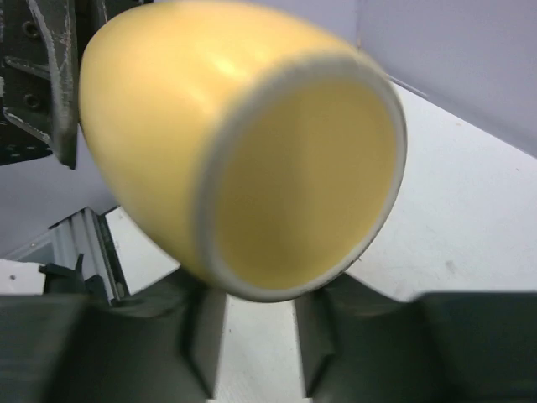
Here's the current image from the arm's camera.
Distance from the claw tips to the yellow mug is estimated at 3.7 in.
